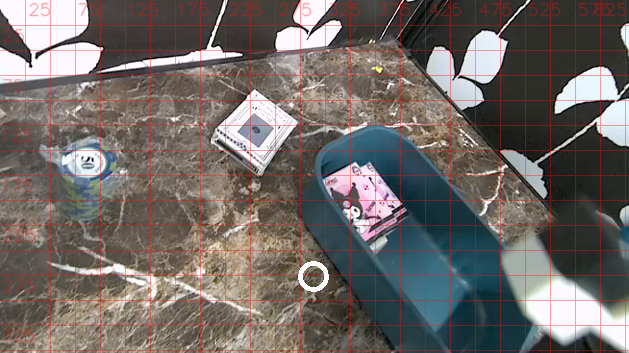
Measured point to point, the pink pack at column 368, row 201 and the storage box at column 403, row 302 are 9cm apart.
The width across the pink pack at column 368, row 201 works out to 7cm.
